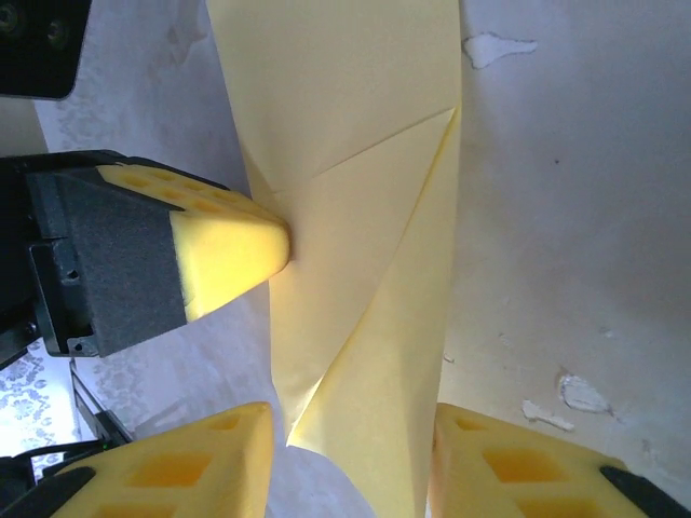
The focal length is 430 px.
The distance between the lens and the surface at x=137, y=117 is 0.260 meters.
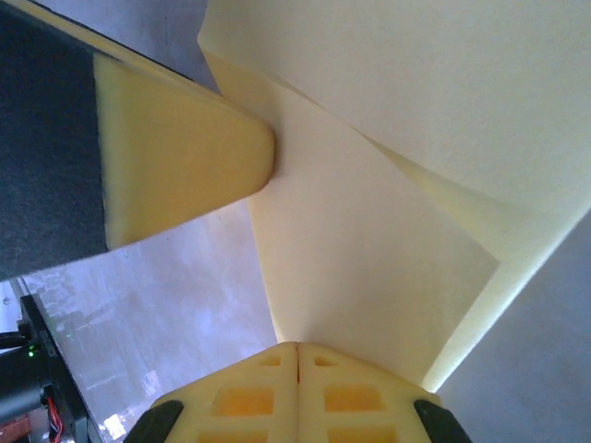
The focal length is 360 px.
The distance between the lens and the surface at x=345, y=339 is 0.084 meters.
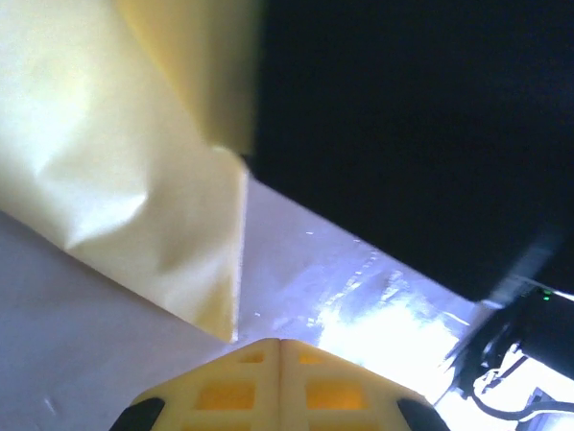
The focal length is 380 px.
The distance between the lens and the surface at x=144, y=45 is 0.061 meters.
